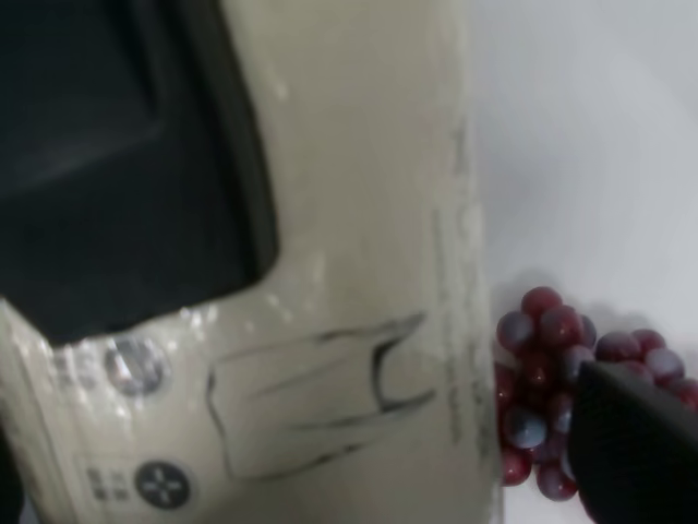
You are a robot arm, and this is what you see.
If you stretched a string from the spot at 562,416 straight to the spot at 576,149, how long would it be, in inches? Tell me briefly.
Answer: The actual distance between the spot at 562,416 and the spot at 576,149 is close to 5.8in.
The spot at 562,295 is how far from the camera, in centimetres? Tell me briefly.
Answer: The range from the camera to the spot at 562,295 is 33.5cm.
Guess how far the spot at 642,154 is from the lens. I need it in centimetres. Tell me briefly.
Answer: The spot at 642,154 lies at roughly 34.8cm from the camera.
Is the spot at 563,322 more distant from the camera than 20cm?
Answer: Yes
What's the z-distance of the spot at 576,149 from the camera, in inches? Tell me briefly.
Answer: The distance between the lens and the spot at 576,149 is 13.9in.
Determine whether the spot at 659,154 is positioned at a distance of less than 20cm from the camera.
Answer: No
